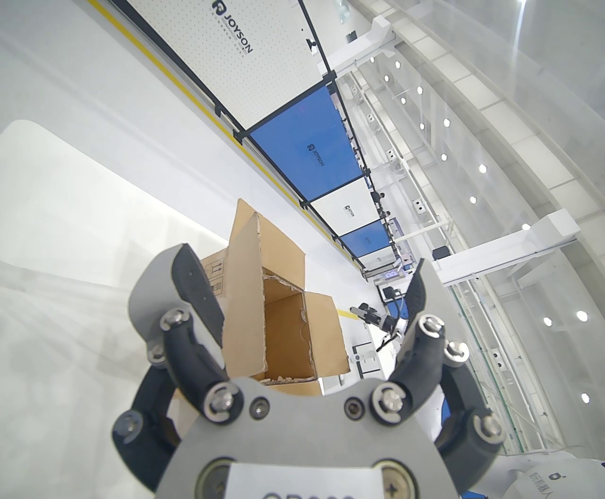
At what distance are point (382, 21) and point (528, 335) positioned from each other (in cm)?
944.3

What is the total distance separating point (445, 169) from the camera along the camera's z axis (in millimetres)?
6816

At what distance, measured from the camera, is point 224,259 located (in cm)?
41.3

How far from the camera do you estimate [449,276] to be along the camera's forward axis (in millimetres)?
5385

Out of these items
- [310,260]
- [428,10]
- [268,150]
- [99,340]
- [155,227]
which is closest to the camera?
[99,340]

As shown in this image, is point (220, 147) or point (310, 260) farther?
point (310, 260)

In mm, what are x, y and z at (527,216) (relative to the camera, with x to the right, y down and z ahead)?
(5122, -782, 4954)

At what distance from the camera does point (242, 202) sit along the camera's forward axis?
477 mm

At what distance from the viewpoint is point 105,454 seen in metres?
0.272

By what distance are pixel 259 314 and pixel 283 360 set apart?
388 mm

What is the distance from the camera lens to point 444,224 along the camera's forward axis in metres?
6.702

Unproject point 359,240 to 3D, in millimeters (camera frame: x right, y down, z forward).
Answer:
(1126, -205, 4880)

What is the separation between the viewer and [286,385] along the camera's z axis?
43.2cm

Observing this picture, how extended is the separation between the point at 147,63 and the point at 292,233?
6.669ft

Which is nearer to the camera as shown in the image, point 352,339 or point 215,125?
point 215,125

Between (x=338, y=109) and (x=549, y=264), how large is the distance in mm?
6276

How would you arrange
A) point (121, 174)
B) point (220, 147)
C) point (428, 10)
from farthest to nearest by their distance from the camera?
1. point (428, 10)
2. point (220, 147)
3. point (121, 174)

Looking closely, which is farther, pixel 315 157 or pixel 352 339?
pixel 352 339

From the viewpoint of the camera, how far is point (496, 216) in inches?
226.35

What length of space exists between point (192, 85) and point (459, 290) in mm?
8330

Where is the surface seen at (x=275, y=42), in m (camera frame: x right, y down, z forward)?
(-0.268, -1.701, 1.763)

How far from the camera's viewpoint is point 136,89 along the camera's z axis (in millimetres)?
1368

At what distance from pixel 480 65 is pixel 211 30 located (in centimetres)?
658.0
